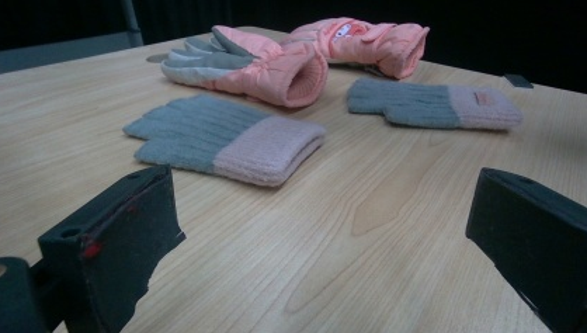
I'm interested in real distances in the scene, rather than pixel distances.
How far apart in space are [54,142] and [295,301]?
239mm

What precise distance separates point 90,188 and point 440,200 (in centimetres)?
23.0

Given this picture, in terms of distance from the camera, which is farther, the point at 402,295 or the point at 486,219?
the point at 402,295

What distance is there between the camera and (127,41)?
150.9cm

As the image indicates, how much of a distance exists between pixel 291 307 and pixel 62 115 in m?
0.287

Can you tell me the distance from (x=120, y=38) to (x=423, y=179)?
1.700 metres

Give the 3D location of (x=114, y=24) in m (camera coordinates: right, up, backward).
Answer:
(-0.865, 0.685, -1.463)

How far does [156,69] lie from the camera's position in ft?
1.326

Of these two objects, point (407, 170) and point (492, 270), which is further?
point (407, 170)

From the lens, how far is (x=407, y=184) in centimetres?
21.1

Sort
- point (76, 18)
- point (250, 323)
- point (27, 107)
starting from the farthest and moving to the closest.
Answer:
point (76, 18), point (27, 107), point (250, 323)

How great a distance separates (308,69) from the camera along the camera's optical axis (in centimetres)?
31.9

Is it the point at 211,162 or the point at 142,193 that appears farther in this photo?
the point at 211,162

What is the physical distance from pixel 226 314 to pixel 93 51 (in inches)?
66.59

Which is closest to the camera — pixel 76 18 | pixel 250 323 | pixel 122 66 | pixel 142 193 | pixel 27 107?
pixel 142 193

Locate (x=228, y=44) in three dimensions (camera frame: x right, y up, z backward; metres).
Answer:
(-0.076, 0.143, -0.356)

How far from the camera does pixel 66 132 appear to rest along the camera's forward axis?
0.261m

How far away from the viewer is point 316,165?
0.750ft

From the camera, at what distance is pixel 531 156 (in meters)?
0.245

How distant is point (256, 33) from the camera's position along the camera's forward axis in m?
0.597

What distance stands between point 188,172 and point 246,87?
125mm

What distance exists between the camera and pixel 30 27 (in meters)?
1.285

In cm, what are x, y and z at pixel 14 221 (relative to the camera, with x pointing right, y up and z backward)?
(-16.2, -3.2, -17.5)
